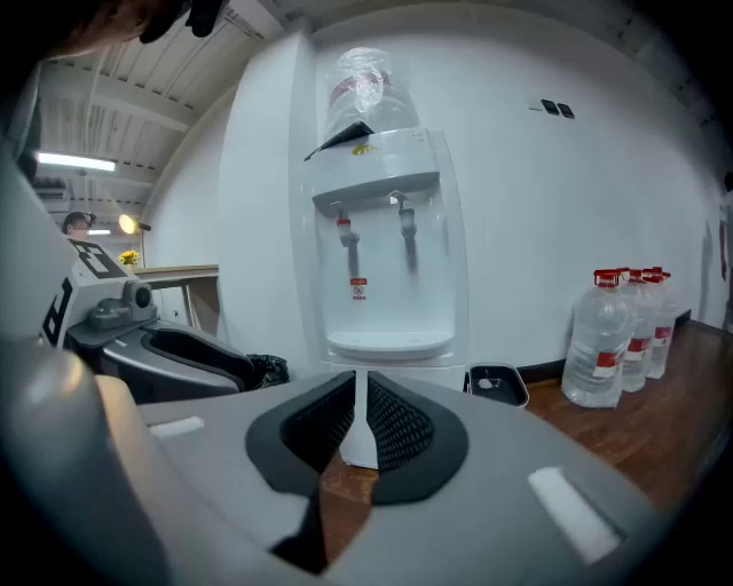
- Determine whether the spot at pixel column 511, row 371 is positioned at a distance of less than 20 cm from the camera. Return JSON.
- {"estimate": false}
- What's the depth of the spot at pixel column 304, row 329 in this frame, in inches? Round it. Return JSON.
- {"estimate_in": 23}
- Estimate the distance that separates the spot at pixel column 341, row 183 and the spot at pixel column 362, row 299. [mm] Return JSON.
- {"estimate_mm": 223}
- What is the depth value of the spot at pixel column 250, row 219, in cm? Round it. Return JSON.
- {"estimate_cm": 61}
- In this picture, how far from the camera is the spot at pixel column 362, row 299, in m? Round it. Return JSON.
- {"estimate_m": 0.34}
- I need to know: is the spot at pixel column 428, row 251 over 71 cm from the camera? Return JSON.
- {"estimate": false}
